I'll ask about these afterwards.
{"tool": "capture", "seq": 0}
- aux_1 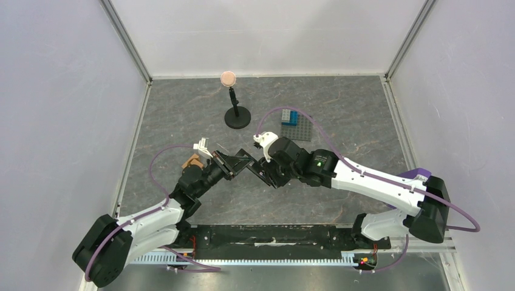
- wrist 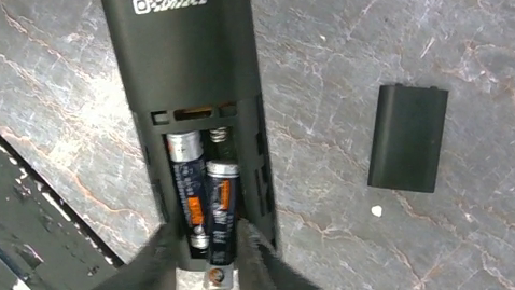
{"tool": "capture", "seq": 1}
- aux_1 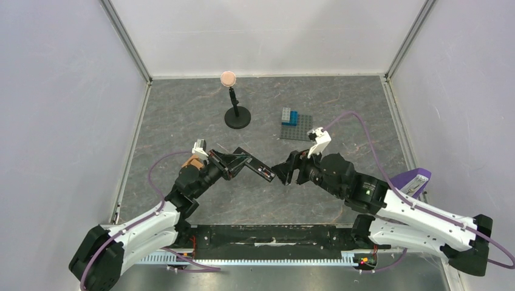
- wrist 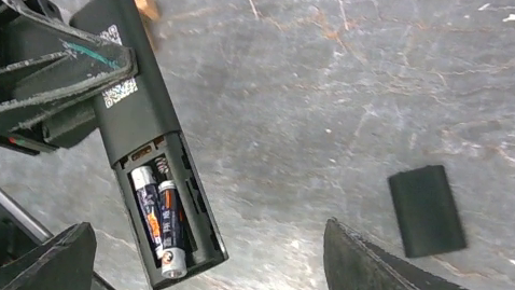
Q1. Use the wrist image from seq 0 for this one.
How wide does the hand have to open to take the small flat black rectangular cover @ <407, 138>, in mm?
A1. about 39 mm

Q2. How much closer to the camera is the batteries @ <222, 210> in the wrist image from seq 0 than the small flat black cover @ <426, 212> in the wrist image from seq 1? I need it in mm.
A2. 182 mm

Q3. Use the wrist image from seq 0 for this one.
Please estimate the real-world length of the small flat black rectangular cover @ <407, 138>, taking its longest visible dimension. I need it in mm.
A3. about 61 mm

